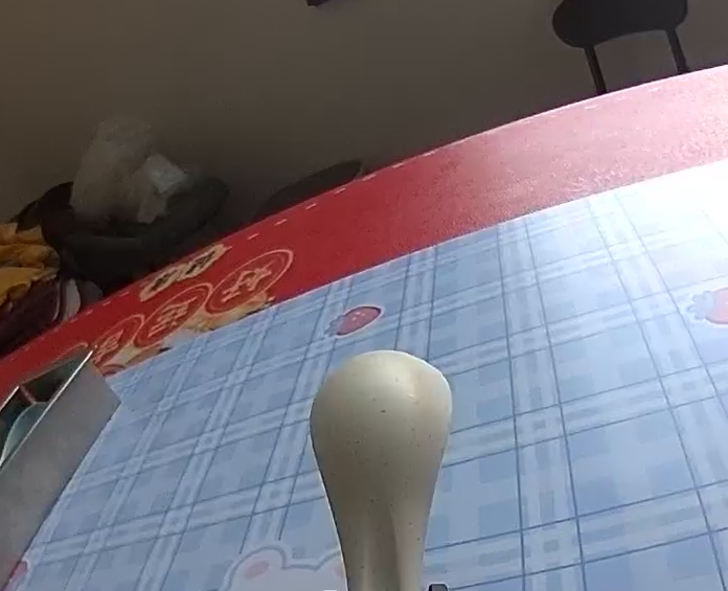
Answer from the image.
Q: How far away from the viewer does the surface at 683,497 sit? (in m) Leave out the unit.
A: 0.151
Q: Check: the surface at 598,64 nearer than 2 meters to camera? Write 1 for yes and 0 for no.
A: 1
